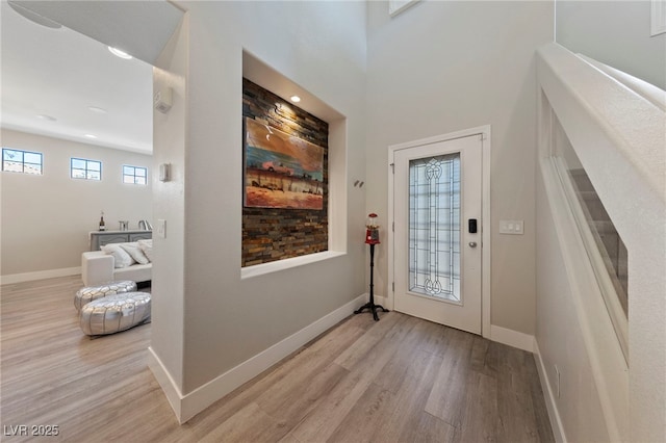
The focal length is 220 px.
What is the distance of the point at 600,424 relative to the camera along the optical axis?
0.77 m

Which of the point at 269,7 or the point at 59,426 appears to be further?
the point at 269,7

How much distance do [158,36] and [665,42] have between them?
4504 millimetres

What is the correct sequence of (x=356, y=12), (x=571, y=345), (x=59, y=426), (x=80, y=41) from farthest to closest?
(x=356, y=12) → (x=80, y=41) → (x=59, y=426) → (x=571, y=345)

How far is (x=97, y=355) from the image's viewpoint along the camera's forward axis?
6.78 ft

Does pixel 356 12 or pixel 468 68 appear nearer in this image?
pixel 468 68

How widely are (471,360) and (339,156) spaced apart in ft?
8.37

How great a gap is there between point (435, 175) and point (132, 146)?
22.8 feet

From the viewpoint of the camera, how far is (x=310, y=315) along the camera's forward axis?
91.4 inches

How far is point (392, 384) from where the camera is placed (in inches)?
67.1

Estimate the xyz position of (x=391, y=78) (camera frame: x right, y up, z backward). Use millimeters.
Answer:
(796, 1936, -3023)

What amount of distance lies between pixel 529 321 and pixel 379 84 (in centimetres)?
329

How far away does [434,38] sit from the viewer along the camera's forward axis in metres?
2.73

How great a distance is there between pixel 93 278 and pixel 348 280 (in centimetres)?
398

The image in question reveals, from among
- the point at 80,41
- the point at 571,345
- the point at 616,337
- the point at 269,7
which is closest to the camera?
the point at 616,337

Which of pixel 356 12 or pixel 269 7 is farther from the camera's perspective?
pixel 356 12

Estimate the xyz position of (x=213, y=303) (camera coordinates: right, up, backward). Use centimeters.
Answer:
(-83, -57, -155)

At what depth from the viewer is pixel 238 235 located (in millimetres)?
1705

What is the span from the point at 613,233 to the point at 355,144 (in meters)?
2.51

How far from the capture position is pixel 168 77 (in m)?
1.61

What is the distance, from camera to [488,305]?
7.65ft

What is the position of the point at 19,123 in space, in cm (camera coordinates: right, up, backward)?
(-580, 182, -413)

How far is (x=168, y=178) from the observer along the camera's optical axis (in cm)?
157
